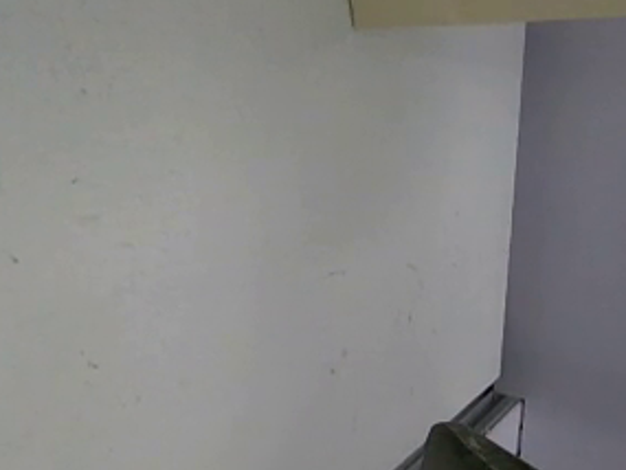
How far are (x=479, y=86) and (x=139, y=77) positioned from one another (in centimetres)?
39.9

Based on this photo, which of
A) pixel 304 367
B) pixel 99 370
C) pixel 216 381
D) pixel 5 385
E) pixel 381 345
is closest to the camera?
pixel 5 385

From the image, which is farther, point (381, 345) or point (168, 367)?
point (381, 345)

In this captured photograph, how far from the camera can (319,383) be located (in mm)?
482

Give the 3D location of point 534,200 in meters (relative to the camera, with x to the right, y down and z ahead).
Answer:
(0.204, -0.029, 0.842)

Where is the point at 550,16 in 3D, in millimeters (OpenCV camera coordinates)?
(109, -101, 433)

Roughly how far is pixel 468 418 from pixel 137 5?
0.544 m

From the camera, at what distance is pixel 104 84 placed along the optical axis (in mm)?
306

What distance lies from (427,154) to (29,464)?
0.378 meters

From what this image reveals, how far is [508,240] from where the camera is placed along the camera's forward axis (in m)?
0.790

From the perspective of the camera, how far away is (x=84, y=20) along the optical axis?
296mm

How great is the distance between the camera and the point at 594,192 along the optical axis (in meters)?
0.818

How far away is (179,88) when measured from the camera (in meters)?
0.346

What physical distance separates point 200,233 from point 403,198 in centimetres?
22.1

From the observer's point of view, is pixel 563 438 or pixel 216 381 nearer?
pixel 216 381

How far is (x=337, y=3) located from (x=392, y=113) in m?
0.094

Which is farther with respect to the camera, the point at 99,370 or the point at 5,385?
the point at 99,370

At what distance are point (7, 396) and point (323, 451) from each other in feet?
0.845

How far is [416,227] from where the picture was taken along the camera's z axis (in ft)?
1.927

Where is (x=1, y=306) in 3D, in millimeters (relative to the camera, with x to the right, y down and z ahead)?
(-101, 23, 270)

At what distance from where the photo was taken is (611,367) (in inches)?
32.94

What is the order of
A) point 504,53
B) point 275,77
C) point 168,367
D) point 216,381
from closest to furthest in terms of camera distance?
1. point 168,367
2. point 216,381
3. point 275,77
4. point 504,53

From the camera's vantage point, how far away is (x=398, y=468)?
0.609 meters
